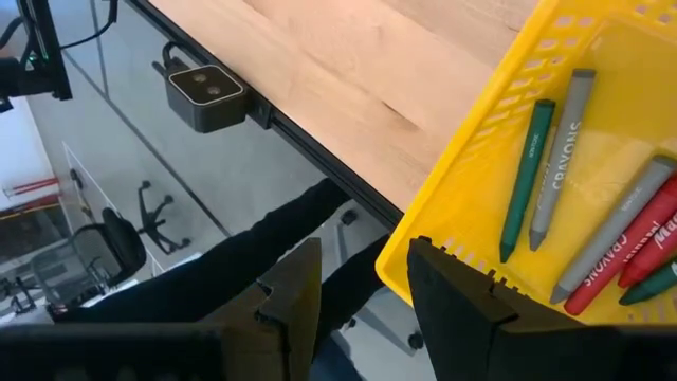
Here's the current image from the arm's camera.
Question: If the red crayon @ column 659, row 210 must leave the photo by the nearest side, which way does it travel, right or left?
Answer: Right

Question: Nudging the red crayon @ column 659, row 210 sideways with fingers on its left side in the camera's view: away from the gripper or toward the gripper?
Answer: Away from the gripper

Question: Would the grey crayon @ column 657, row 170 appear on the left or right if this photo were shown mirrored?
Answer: Left

